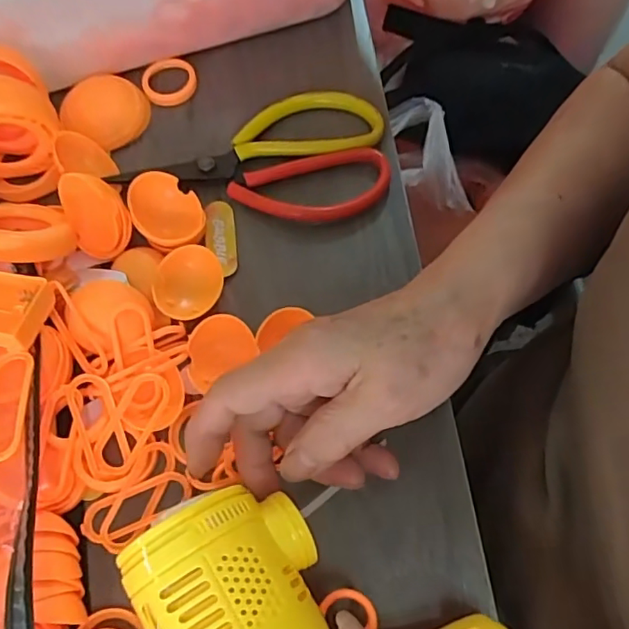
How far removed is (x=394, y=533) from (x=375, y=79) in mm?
316

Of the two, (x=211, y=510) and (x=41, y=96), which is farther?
(x=41, y=96)

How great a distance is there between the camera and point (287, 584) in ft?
0.630

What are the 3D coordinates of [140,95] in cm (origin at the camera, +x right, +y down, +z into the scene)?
(-11.2, -13.9, 37.2)

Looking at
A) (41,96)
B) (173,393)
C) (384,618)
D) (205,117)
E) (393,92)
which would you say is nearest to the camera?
(384,618)

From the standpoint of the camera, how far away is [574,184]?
26.7 cm

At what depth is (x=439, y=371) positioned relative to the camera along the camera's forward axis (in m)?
0.208

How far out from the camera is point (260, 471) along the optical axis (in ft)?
0.801

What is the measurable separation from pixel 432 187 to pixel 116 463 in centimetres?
35.7

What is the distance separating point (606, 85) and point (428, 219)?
20.5 centimetres

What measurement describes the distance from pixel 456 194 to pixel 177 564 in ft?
1.330

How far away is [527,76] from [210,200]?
1.376 feet

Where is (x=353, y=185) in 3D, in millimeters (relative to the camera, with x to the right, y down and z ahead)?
(23, -77, 349)

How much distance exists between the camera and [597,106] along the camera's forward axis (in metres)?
0.294

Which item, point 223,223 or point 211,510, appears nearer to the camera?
point 211,510

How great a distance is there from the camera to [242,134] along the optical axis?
0.351m

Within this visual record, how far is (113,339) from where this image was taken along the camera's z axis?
27.3cm

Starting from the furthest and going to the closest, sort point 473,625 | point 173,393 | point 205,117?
1. point 205,117
2. point 173,393
3. point 473,625

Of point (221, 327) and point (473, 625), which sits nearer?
point (473, 625)

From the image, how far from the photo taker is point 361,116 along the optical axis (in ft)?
1.186

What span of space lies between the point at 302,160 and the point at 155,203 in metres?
0.091

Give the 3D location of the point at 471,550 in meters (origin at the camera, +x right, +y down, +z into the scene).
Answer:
(0.074, 0.111, 0.255)

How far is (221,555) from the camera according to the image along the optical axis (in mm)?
186
